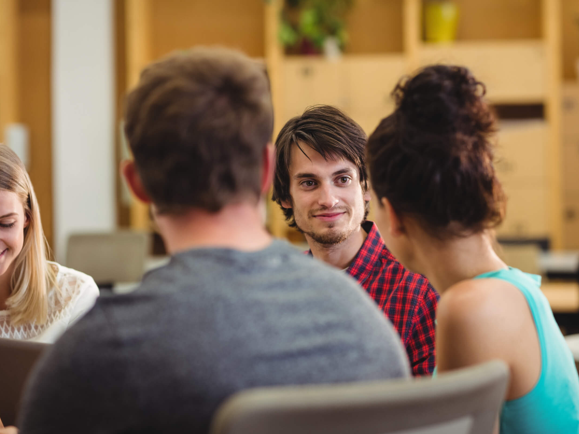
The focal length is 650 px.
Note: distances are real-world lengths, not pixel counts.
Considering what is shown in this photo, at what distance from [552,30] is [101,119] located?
393cm

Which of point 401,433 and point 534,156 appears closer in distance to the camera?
point 401,433

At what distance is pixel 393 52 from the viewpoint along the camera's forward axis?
5.95 meters

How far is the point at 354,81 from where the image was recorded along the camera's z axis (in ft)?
18.1

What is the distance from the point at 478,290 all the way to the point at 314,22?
4866mm

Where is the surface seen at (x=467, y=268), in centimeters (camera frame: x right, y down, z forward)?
(29, 8, 108)

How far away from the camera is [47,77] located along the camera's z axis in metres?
6.09

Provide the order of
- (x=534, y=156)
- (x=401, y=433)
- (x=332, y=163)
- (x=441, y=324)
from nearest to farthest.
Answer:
(x=401, y=433) → (x=441, y=324) → (x=332, y=163) → (x=534, y=156)

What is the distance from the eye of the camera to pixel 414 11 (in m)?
5.51

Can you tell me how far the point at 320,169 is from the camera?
159 cm

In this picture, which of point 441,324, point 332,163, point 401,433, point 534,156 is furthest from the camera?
point 534,156

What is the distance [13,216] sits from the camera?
5.11ft

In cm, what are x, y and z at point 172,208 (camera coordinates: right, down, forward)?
(-15, -1, 84)

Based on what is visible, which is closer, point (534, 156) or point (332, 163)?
point (332, 163)

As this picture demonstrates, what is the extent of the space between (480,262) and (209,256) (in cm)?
50

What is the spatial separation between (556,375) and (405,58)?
4770 mm

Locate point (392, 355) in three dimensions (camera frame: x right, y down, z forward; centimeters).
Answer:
(13, 17, 82)

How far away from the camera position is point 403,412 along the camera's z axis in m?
0.66

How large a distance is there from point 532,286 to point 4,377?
89cm

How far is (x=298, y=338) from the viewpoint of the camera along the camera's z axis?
763 millimetres

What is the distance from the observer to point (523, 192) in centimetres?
538

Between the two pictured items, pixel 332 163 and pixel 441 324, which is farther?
pixel 332 163

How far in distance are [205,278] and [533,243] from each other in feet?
15.2
